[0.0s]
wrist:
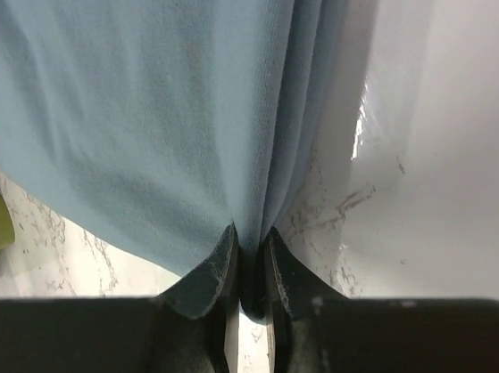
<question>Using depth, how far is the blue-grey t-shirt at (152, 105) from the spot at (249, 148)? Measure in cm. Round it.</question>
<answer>7 centimeters.</answer>
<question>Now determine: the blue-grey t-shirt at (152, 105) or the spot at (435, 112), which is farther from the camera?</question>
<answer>The blue-grey t-shirt at (152, 105).</answer>
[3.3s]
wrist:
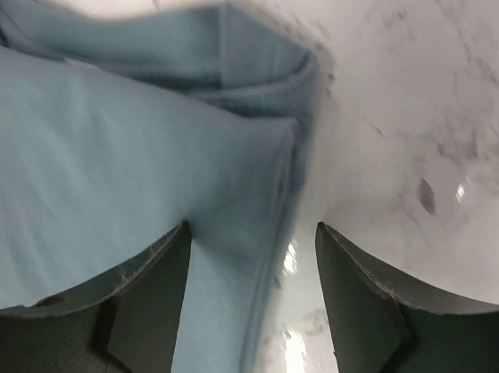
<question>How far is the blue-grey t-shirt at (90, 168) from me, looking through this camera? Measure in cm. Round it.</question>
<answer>17 centimeters.</answer>
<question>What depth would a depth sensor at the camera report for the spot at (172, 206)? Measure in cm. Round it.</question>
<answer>15 centimeters.</answer>
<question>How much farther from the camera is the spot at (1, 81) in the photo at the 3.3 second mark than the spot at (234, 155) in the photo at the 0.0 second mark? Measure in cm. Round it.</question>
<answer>3 centimeters.</answer>
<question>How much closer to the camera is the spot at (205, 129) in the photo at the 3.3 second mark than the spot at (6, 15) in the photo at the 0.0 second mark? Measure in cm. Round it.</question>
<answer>10 centimeters.</answer>
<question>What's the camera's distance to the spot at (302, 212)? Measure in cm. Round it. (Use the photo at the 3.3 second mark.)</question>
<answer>15 centimeters.</answer>
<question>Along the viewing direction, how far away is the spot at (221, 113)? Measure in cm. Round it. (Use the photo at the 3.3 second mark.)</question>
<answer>14 centimeters.</answer>
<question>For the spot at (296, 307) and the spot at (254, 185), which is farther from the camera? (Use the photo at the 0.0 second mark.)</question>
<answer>The spot at (254, 185).</answer>
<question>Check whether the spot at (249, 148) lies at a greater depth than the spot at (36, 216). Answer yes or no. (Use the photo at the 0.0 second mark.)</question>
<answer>No.</answer>
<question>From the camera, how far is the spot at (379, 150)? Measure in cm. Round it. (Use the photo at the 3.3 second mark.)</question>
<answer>13 centimeters.</answer>
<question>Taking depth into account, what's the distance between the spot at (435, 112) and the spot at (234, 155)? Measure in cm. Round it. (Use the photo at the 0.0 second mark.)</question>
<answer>7 centimeters.</answer>
